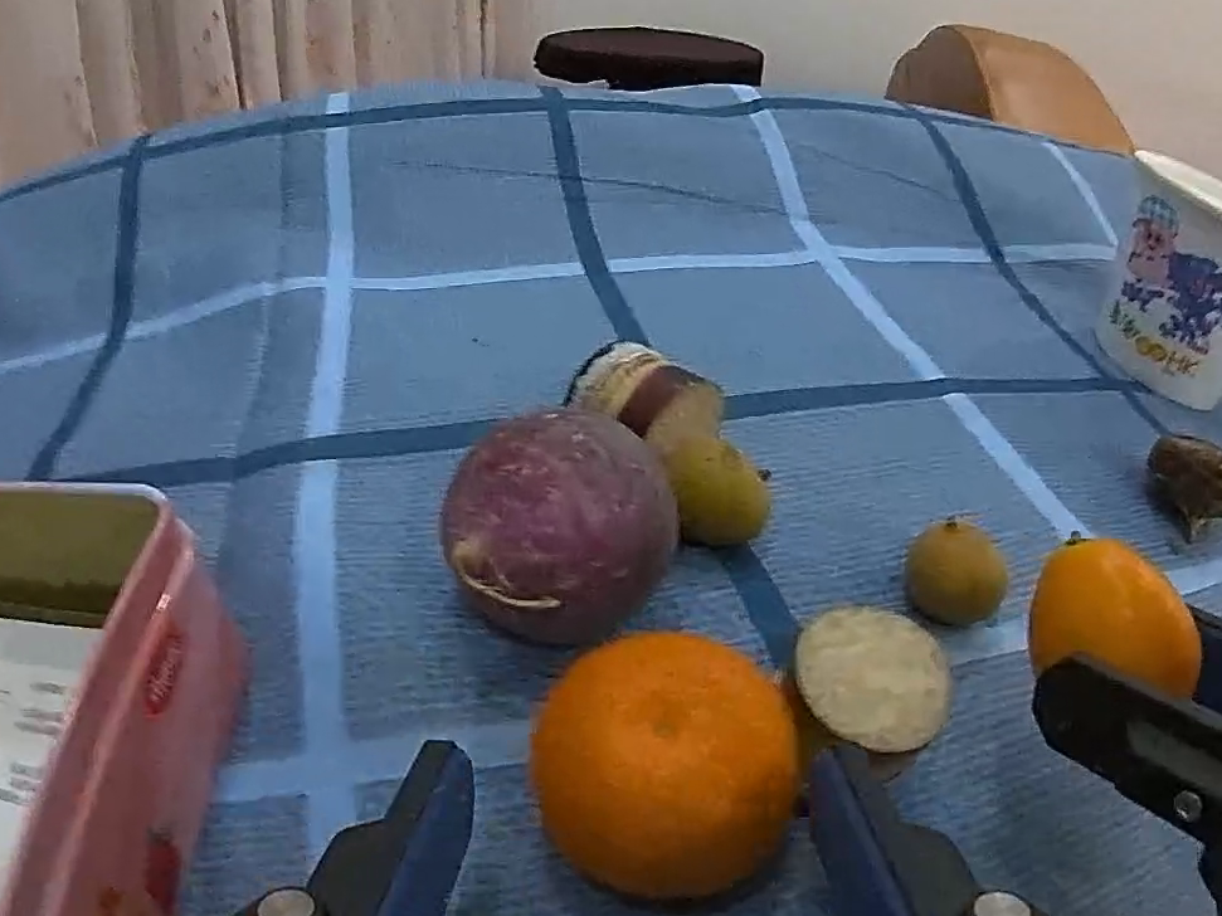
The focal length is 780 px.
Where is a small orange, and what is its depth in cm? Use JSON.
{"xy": [666, 740], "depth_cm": 11.6}
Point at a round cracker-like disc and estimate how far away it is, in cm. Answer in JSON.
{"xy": [868, 667], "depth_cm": 14.1}
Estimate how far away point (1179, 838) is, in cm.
14.2
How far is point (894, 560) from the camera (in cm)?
19.8
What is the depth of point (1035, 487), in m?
0.224
